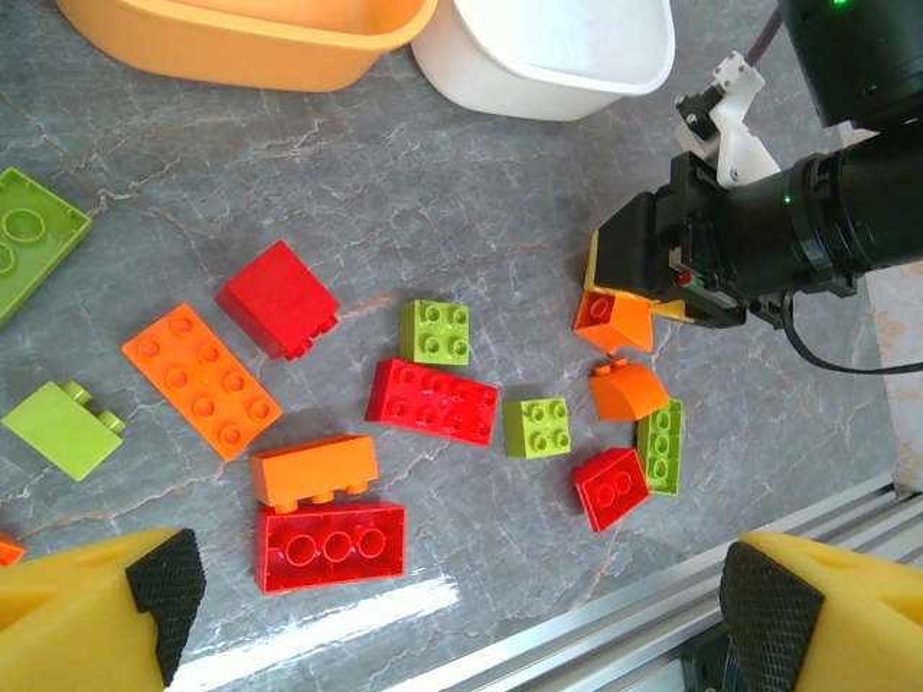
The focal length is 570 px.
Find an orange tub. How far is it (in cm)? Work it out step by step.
Location: (245, 36)
Edge pixels: (95, 46), (400, 46)
Span in pixels = 400 - 95 = 305 px
True span ≈ 12.6 cm
Distance from the camera = focal length × true span / span in pixels = 570 × 12.6 / 305 = 23.5 cm
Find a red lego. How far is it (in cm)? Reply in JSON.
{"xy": [328, 545], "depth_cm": 24.9}
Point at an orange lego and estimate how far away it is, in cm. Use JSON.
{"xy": [613, 319], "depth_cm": 33.8}
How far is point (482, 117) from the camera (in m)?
0.34
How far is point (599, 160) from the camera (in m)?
0.39
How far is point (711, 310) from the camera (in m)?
0.30
